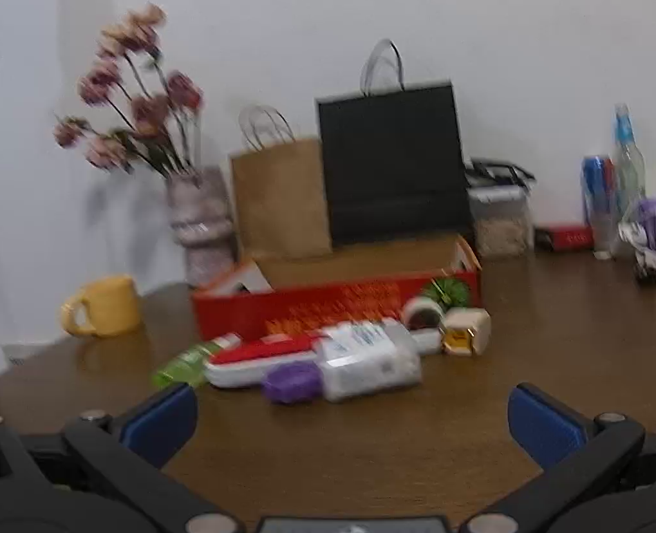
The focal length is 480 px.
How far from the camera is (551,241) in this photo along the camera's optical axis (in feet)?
2.63

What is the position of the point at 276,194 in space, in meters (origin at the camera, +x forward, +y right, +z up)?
(0.947, -0.103, 0.143)

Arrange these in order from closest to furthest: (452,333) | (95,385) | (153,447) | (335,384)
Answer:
(153,447)
(335,384)
(452,333)
(95,385)

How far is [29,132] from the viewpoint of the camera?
1.13 meters

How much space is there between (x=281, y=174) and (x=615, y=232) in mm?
635

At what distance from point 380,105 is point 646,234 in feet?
1.66

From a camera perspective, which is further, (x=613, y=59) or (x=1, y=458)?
(x=613, y=59)

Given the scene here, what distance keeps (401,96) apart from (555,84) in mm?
330

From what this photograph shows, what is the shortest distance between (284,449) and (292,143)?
0.70 metres

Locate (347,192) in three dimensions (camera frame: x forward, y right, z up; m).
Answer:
(0.867, 0.035, 0.135)

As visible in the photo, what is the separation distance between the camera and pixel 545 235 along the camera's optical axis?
826mm

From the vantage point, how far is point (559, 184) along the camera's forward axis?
2.872ft

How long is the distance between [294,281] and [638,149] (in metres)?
0.70

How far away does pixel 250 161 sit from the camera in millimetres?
966

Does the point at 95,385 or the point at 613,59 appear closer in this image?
the point at 95,385

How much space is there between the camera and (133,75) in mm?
1022

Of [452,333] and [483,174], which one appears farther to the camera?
[483,174]

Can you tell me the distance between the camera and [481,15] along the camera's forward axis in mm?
834

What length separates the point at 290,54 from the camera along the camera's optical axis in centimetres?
93.8

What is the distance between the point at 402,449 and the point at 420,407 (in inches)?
2.48

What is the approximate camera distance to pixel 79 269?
1.18 m

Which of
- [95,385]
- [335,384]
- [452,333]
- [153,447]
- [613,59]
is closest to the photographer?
[153,447]

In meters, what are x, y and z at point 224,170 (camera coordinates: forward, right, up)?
(1.022, -0.227, 0.210)
